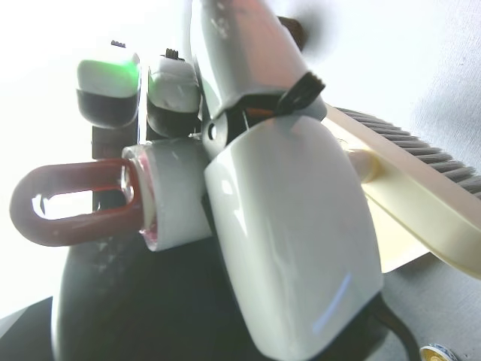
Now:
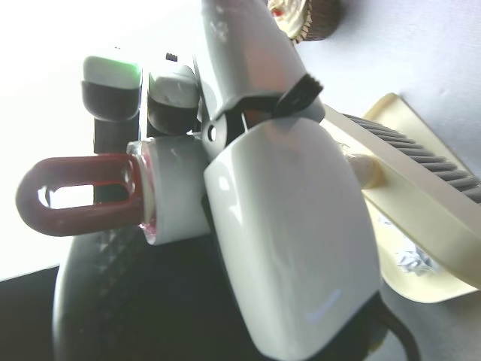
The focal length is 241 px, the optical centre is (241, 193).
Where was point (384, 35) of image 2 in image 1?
[350, 62]
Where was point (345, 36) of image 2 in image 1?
[318, 60]
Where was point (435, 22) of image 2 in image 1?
[389, 55]
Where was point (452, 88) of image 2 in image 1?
[406, 109]
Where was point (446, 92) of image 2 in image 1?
[402, 112]
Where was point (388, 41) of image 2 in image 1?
[353, 67]
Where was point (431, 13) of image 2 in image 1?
[385, 46]
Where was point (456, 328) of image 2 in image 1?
[429, 297]
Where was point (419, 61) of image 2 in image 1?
[380, 85]
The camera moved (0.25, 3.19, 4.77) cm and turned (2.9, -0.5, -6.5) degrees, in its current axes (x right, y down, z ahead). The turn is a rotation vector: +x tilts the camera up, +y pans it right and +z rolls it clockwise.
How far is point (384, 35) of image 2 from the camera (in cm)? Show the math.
Same point in image 1: (350, 62)
Lens distortion: too large to triangulate
Depth ~ 21.5 cm
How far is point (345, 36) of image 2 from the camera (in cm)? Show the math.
Same point in image 1: (318, 60)
Lens distortion: too large to triangulate
Depth ~ 25.1 cm
